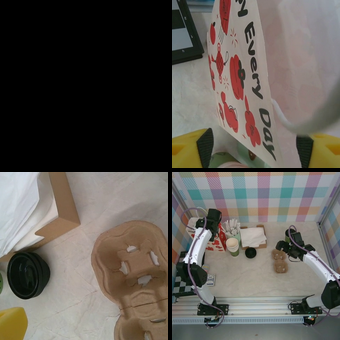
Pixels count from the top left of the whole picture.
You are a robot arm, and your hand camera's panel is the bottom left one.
What's the lateral misalignment of the carrier @ (x=136, y=264) relative to the jaws?
1: 0.043 metres right 2: 0.043 metres left
=> 1
Would the carrier @ (x=136, y=264) remain out ahead of the end effector after it moves 0.3 metres forward?
1: Yes 2: No
=> 2
